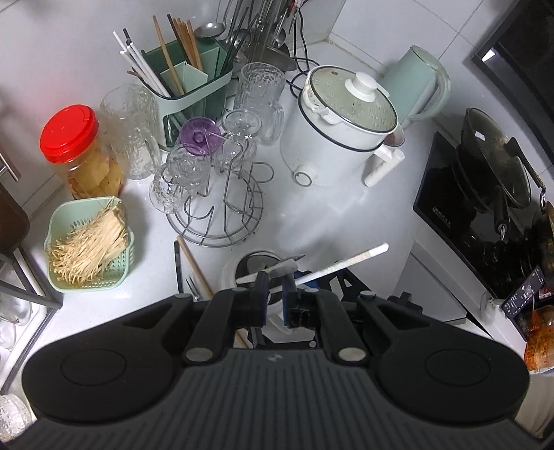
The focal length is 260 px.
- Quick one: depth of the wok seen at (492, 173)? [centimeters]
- That's 45.2 centimeters.
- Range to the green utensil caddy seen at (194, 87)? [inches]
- Depth: 14.4 inches.
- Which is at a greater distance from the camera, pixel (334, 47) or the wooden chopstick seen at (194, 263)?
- Pixel (334, 47) is deeper.
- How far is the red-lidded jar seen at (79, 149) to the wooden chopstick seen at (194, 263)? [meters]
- My estimate is 0.235 meters.
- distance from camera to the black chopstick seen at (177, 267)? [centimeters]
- Maybe 37.0 centimeters.
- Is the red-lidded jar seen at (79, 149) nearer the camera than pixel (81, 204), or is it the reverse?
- The red-lidded jar seen at (79, 149).
